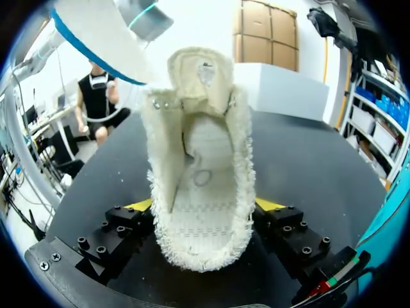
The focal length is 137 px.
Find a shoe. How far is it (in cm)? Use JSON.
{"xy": [199, 193], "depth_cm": 12.3}
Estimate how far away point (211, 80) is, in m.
0.139
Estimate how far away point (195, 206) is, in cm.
11.1
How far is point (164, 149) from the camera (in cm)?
11.0
